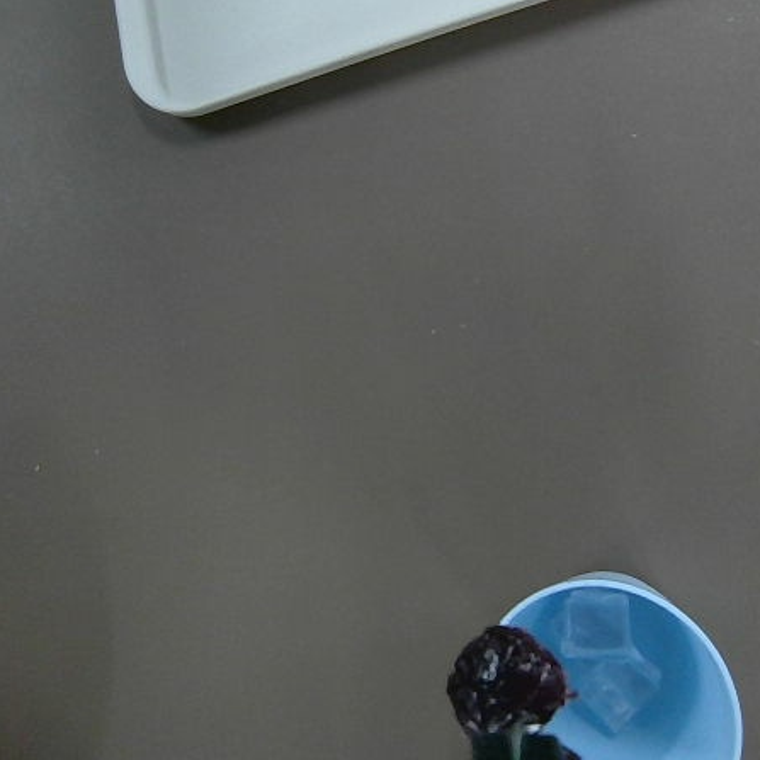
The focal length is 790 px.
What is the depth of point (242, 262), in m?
0.363
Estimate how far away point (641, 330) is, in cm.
31.7
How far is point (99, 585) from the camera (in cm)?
36.1
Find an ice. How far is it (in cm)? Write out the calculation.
Location: (618, 687)
Edges: (585, 716), (639, 653)
Size in pixels = √((639 - 585)² + (716 - 653)²) = 83 px
Physical size ≈ 3.1 cm
Distance = focal length · physical size / size in pixels = 790 · 3.1 / 83 = 29.5 cm
